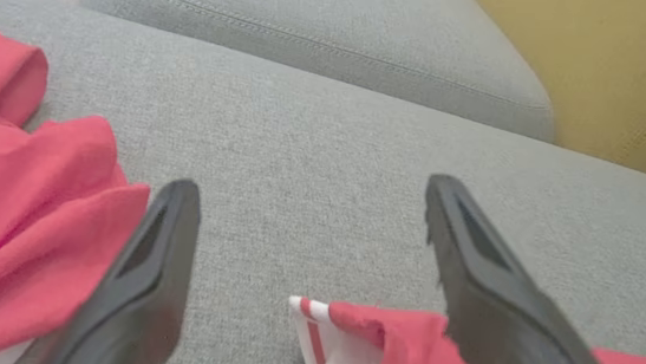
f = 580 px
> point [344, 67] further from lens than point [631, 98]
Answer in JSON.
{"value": false}
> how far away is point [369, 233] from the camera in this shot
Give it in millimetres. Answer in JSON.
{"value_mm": 276}
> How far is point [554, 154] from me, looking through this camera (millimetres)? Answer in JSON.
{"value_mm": 475}
